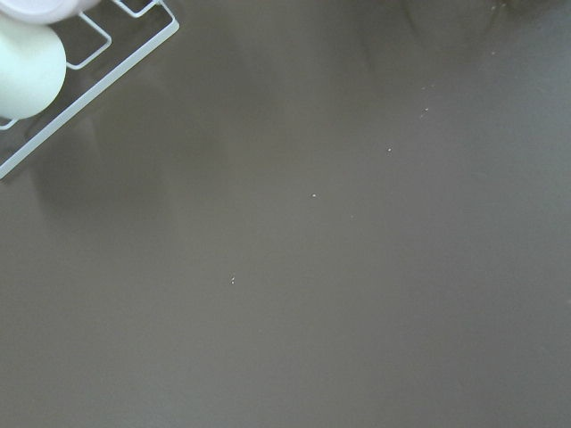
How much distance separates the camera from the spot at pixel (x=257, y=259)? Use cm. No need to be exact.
37 centimeters
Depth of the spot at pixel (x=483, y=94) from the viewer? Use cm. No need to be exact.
36 centimeters
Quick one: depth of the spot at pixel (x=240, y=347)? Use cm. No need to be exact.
37 centimeters
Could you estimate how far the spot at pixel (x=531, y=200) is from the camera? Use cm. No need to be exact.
36 centimeters
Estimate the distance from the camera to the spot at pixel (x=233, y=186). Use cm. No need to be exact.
37 centimeters
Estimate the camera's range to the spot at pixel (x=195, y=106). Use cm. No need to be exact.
38 centimeters
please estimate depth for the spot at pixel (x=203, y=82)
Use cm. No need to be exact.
37 centimeters
